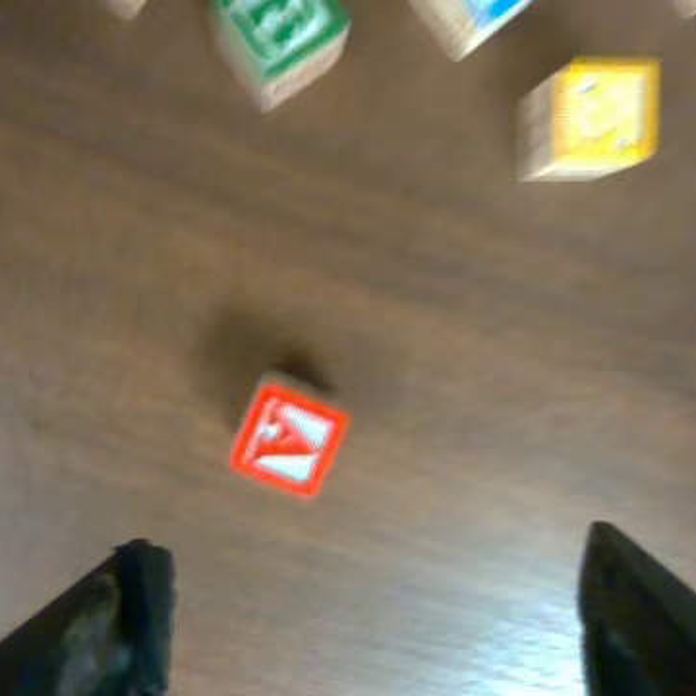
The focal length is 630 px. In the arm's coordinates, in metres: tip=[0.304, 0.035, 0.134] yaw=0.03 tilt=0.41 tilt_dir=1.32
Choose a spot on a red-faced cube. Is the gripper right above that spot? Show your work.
Red-faced cube: pixel (290, 434)
Going straight down, the gripper lands at: (311, 434)
Gap right in the image ≈ -0.006 m
Gap up in the image ≈ 0.000 m
Image right, in the arm's axes = (cos(yaw), sin(yaw)) = (cos(0.03), sin(0.03)) = (1.000, 0.030)
Image up, in the arm's axes = (-sin(yaw), cos(yaw)) = (-0.030, 1.000)
Move = gap right × image right + gap up × image up = -0.006 × (1.000, 0.030) + 0.000 × (-0.030, 1.000) = (-0.006, 0.000) m
Goal = tip + move = (0.304, 0.035) + (-0.006, 0.000) = (0.298, 0.035) m
Length of the move = √((-0.006)² + 0.000²) = 0.006 m
Lined up (within 0.02 m)? 0.006 < 0.02, so yes
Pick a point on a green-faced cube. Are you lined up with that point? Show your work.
Green-faced cube: pixel (279, 35)
Going straight down, the gripper lands at: (311, 434)
Gap right in the image ≈ -0.010 m
Gap up in the image ≈ 0.122 m
Image right, in the arm's axes = (cos(yaw), sin(yaw)) = (cos(0.03), sin(0.03)) = (1.000, 0.030)
Image up, in the arm's axes = (-sin(yaw), cos(yaw)) = (-0.030, 1.000)
Move = gap right × image right + gap up × image up = -0.010 × (1.000, 0.030) + 0.122 × (-0.030, 1.000) = (-0.014, 0.122) m
Goal = tip + move = (0.304, 0.035) + (-0.014, 0.122) = (0.290, 0.157) m
Length of the move = √((-0.014)² + 0.122²) = 0.123 m
Lined up (within 0.02 m)? 0.123 ≥ 0.02, so no
